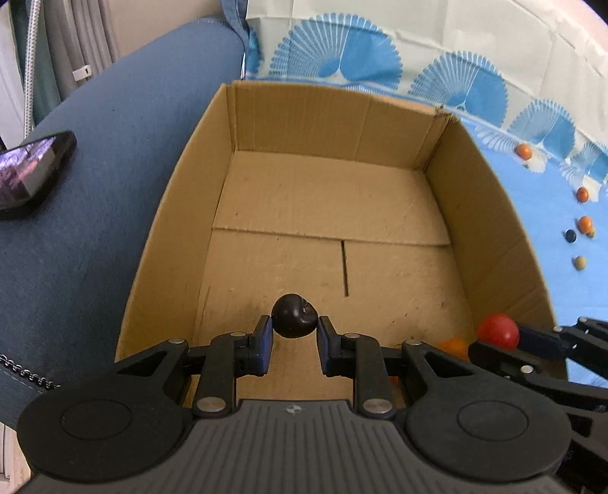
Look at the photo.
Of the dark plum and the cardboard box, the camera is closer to the dark plum.
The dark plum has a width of 26 millimetres.
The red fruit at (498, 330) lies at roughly 142 millimetres from the camera.
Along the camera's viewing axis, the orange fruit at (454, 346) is 202 millimetres out.
